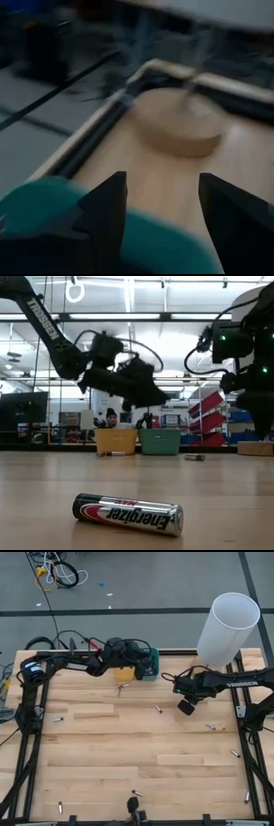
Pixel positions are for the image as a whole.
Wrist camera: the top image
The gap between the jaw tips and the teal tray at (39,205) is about 13 cm.
